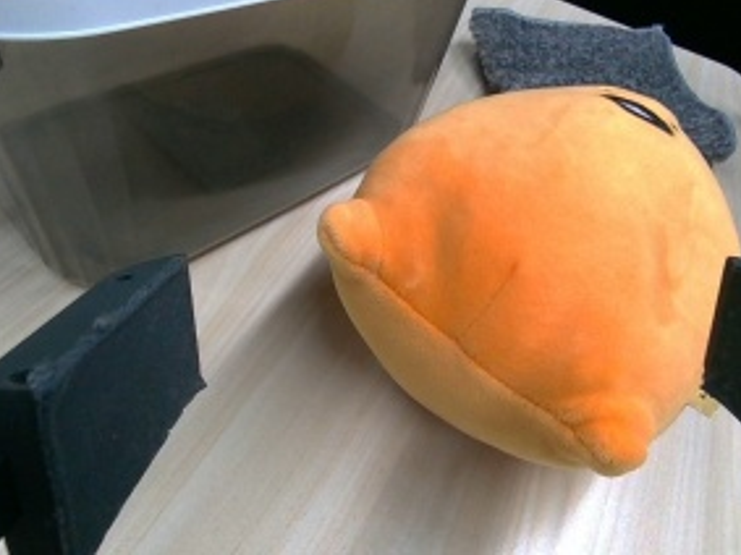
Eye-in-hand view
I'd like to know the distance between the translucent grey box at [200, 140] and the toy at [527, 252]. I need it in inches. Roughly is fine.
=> 5
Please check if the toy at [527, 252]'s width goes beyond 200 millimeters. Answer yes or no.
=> No.
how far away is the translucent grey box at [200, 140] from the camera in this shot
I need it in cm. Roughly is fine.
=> 20
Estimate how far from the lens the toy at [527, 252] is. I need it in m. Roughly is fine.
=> 0.15
